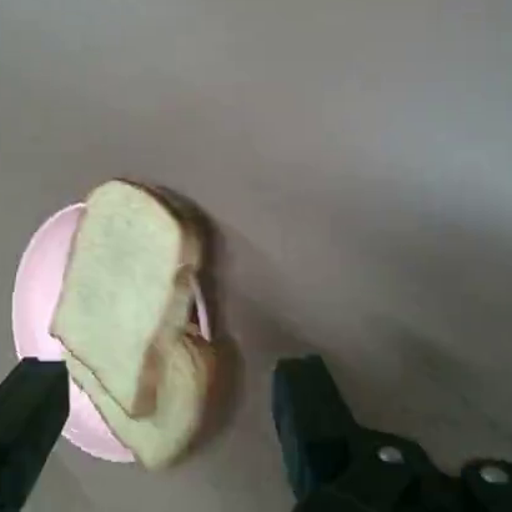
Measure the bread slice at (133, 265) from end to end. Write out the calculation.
Actual span ≈ 14.2 cm
Edge pixels: (103, 385), (153, 192)
Span in pixels = √((153 − 103)² + (385 − 192)²) = 199 px
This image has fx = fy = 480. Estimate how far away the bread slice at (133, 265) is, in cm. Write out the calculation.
Depth = focal length × actual span / span in pixels = 480 × 14.2 / 199 = 34.3 cm
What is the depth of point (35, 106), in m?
0.449
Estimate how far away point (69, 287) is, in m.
0.367
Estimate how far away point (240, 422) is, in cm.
34.0
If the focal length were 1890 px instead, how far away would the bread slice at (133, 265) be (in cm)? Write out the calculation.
Depth = focal length × actual span / span in pixels = 1890 × 14.2 / 199 = 134.9 cm
